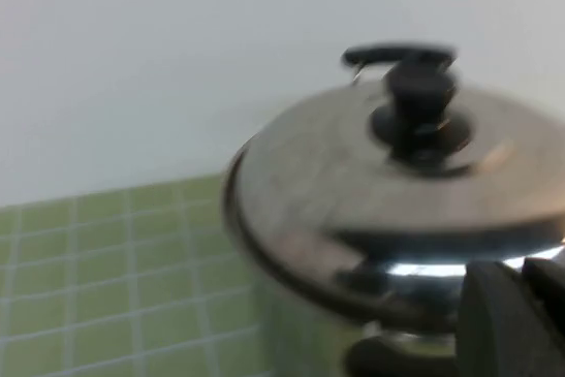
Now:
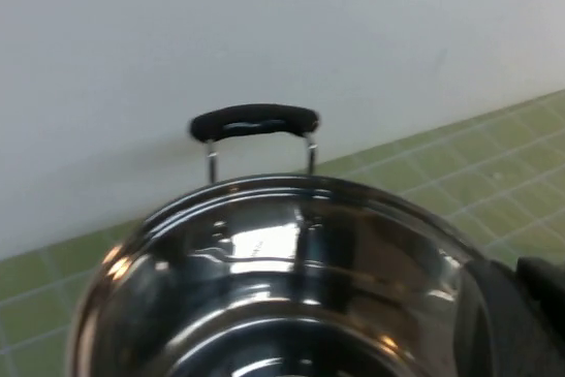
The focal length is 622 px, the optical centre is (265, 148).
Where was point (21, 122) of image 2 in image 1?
[229, 51]
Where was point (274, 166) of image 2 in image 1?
hidden
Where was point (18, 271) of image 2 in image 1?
[218, 186]
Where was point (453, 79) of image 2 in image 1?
out of view
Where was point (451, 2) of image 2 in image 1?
out of view
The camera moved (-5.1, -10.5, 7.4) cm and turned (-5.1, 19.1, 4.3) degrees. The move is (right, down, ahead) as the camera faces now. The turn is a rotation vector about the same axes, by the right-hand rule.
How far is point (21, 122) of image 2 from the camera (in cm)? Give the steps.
In image 1: (229, 51)
Lens distortion: small
Corrected for the turn = (229, 51) rotated by (5.1, -19.1, -4.3) degrees = (-5, -6)
Shift in y = -6 - 122 = -128 px
Pixels from centre = -6 - 148 = -154 px
Depth = (focal length * move down - pixels from centre * move ahead) / shift = (622 * (-10.5) - (-154) * 7.4) / (-128) = (-6531 - (-1139.6)) / (-128) = -5391.4 / (-128) = 42.1 cm
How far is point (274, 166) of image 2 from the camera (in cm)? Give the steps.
In image 1: hidden, so can't triangulate
Depth ≈ 58.4 cm
